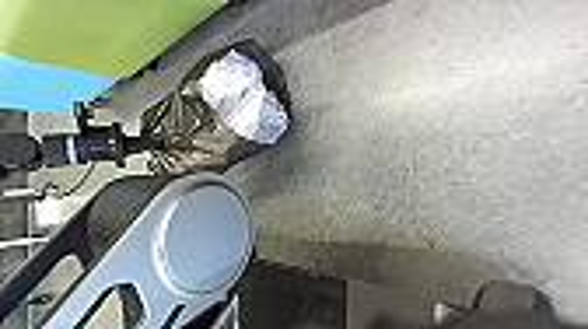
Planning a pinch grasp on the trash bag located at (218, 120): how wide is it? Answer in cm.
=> 26.9
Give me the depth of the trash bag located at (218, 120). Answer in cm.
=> 61.1
